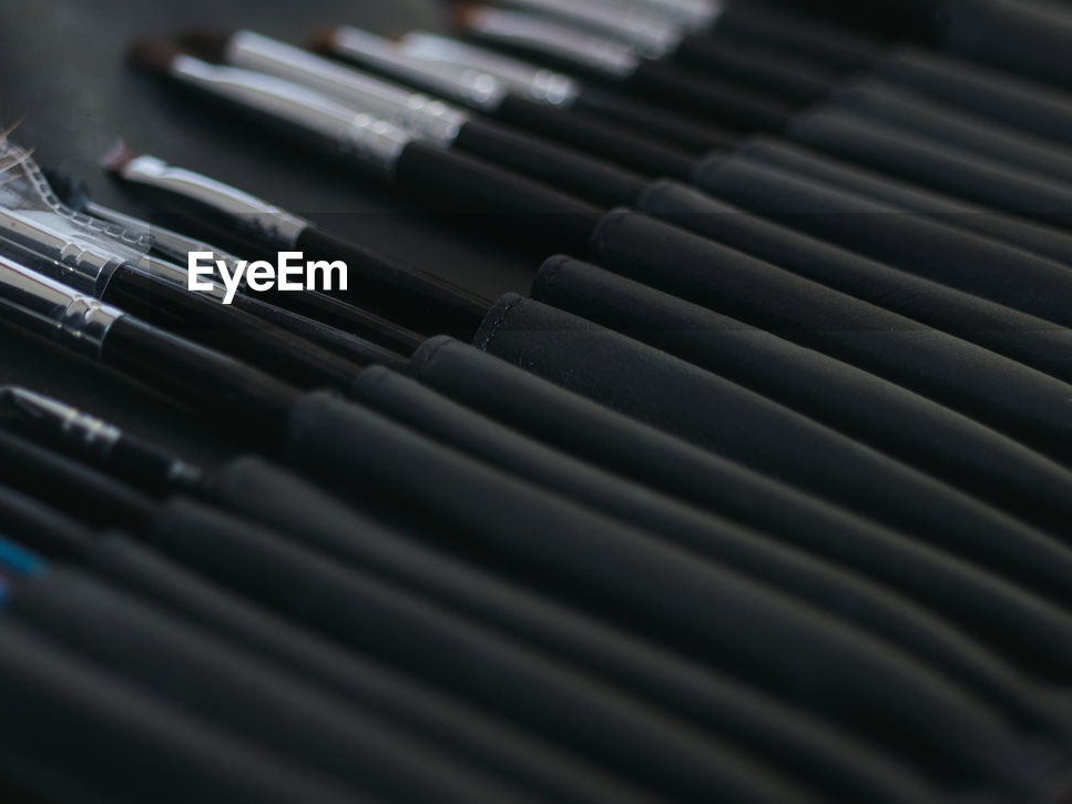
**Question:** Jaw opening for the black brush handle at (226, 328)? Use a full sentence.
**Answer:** To fit around the black brush handle at (226, 328), the fingers should spread 0.006 m.

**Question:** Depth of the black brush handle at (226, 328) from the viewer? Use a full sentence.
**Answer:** Relative to the camera, the black brush handle at (226, 328) sits at a depth of 0.264 m.

